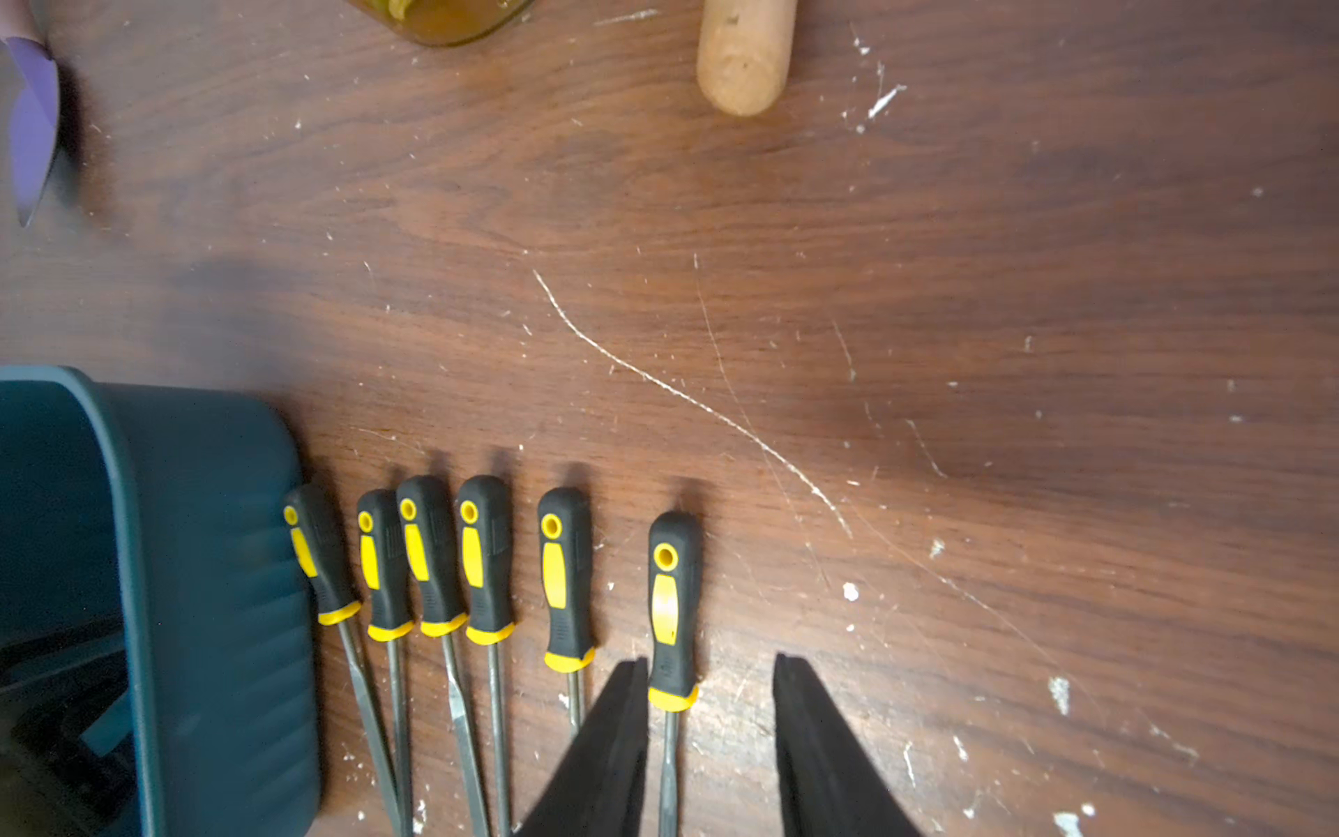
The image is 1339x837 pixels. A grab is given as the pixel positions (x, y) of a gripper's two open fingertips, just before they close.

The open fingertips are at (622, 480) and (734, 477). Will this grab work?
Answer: No

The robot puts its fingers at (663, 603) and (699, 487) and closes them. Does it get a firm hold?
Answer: No

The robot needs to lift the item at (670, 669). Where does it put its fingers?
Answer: [[632, 595], [733, 614]]

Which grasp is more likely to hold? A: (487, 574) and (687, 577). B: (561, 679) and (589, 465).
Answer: B

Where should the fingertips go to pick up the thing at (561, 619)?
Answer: [[536, 567], [614, 581]]

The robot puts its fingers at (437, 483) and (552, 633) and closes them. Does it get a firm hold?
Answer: No

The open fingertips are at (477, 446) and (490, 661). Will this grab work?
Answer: Yes

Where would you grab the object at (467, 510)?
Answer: [[492, 455], [494, 651]]

